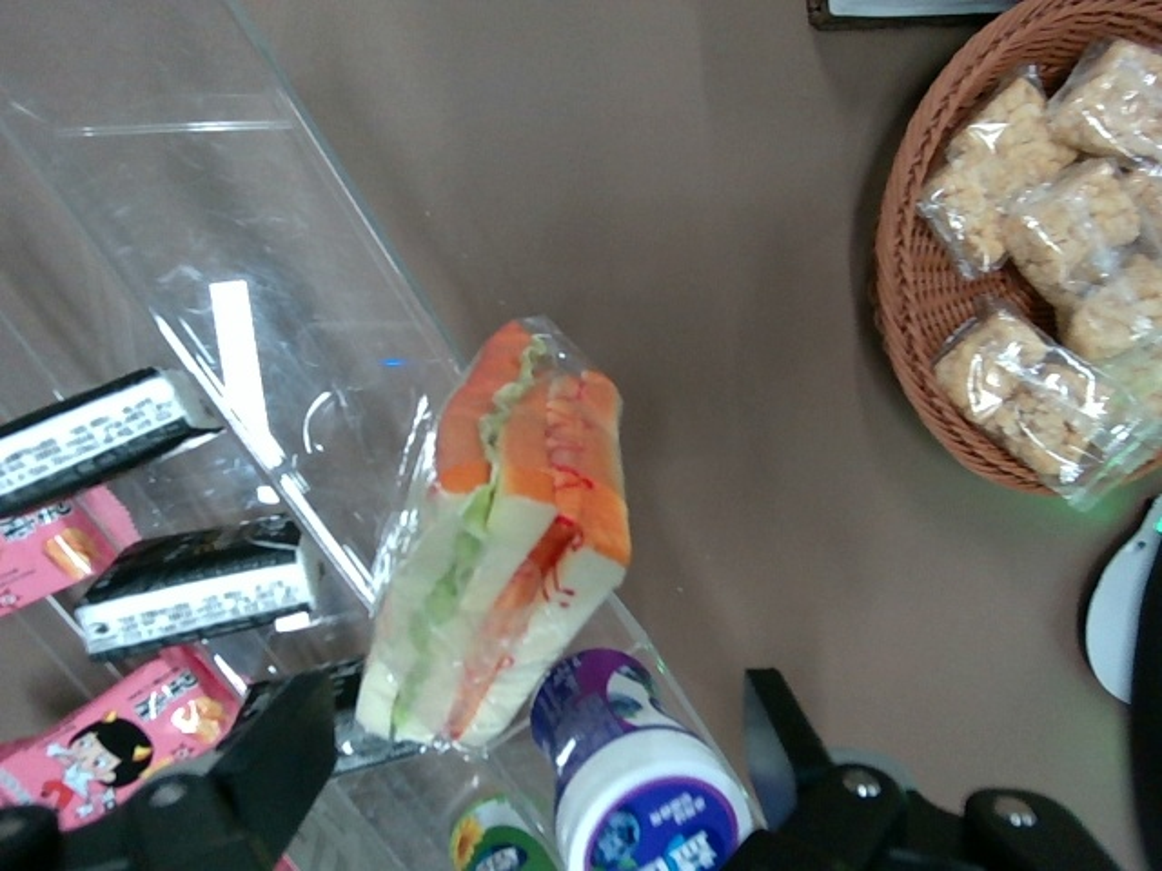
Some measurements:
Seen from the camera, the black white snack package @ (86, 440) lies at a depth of 23 centimetres.
